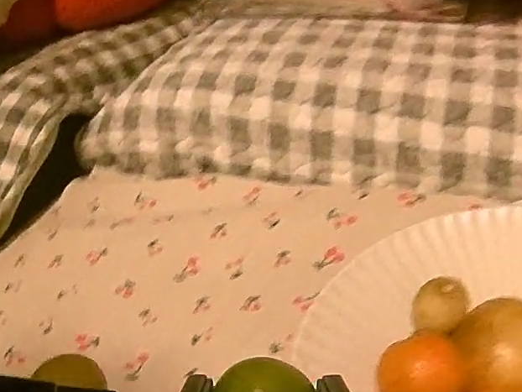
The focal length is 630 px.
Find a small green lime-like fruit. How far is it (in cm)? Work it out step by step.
Location: (84, 371)
Edges: (39, 366), (103, 373)
Size in the image = sqrt((103 - 39)**2 + (373 - 366)**2) = 64 px
Real size ~ 2.3 cm
Depth = focal length * real size / size in the image = 630 * 2.3 / 64 = 22.6 cm
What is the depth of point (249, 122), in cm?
43.8
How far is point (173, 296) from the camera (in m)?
0.372
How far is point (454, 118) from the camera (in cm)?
38.8
